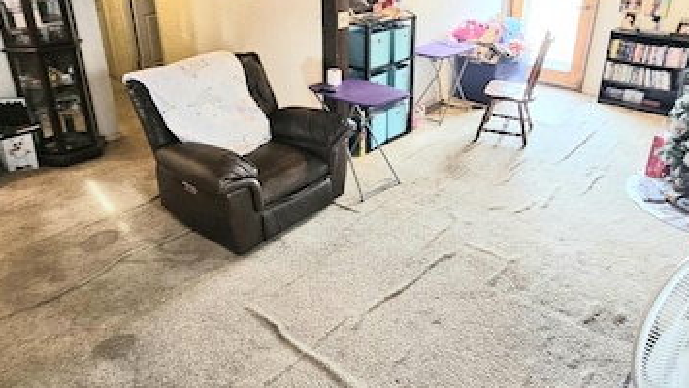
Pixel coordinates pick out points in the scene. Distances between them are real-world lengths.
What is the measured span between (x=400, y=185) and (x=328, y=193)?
0.63 m

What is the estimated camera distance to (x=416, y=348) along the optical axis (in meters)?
2.24

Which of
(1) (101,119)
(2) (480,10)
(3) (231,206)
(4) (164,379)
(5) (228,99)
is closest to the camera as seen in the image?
(4) (164,379)

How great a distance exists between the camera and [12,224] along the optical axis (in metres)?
3.15

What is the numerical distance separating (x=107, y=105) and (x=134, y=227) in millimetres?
1595

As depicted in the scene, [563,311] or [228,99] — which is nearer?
[563,311]

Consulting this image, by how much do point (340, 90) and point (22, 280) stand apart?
2.10 meters

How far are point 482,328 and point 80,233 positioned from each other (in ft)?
7.62

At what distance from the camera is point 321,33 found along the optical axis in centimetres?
375

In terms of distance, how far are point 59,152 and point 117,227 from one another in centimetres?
121

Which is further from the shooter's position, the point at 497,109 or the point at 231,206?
the point at 497,109

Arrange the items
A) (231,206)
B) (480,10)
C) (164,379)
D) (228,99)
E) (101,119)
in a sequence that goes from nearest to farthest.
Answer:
(164,379) < (231,206) < (228,99) < (101,119) < (480,10)

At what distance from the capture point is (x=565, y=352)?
7.28ft

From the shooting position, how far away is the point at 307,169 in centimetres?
304

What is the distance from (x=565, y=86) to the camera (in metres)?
5.59

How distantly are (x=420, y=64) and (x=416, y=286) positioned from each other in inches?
111

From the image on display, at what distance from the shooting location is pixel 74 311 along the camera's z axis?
2474 millimetres

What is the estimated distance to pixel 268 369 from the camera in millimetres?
2167

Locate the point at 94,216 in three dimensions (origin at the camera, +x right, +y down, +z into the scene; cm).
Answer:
(-155, 12, 323)

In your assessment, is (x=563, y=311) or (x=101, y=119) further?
(x=101, y=119)

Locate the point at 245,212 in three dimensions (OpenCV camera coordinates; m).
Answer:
(-0.52, 0.08, 2.75)

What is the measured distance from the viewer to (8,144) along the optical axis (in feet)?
12.1

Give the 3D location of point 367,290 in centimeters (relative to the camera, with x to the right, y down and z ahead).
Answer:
(13, 47, 258)
